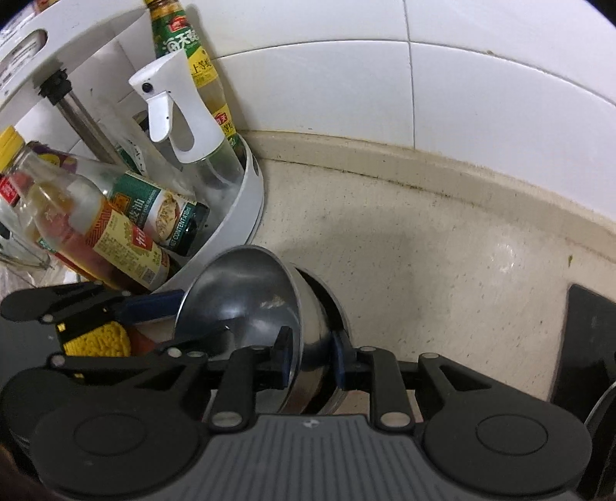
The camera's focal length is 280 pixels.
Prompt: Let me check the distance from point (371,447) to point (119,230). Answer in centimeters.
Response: 24.0 cm

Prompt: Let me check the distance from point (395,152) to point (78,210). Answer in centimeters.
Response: 30.8 cm

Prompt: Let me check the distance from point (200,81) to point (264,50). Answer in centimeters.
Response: 7.7 cm

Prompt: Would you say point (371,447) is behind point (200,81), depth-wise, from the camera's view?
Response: no

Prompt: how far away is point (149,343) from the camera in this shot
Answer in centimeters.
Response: 28.5 cm

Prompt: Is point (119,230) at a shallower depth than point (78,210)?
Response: no

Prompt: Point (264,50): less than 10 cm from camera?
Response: no

